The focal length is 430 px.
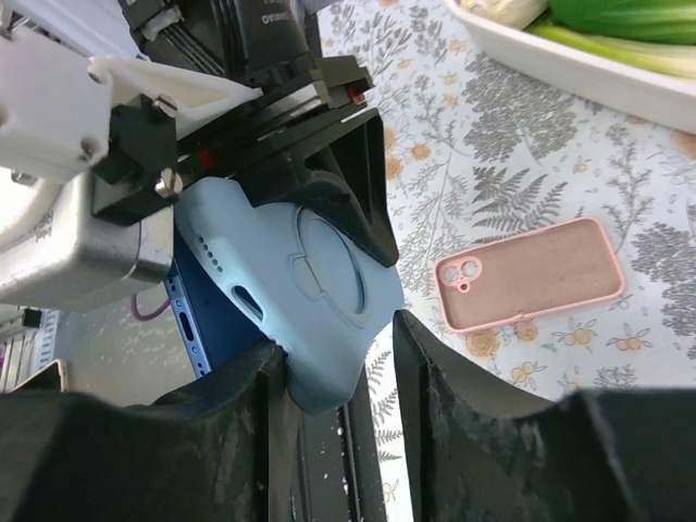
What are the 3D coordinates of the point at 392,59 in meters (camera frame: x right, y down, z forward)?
(0.049, -0.256, 0.526)

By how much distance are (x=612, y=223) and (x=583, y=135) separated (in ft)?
0.306

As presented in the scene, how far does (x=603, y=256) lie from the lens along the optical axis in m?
0.360

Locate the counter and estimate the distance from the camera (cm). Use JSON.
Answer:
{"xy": [522, 185], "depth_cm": 41.1}

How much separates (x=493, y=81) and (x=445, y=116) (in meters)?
0.062

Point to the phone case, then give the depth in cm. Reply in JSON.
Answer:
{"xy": [294, 282], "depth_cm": 13.4}

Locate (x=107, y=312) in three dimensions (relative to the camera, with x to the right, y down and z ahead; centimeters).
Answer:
(-35.2, 6.8, 60.7)

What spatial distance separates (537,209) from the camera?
398 millimetres

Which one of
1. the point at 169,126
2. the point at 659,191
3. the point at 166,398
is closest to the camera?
the point at 166,398

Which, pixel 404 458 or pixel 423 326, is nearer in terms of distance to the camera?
pixel 423 326

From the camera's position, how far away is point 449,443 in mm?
63

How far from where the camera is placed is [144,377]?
540mm

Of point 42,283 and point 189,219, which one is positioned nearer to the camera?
point 42,283

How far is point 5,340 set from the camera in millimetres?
684

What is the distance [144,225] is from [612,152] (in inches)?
16.42

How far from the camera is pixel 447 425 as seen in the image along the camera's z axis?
6.3 centimetres

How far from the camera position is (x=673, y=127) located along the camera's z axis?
364 mm

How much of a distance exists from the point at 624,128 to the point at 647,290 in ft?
0.502

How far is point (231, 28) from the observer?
0.448 feet
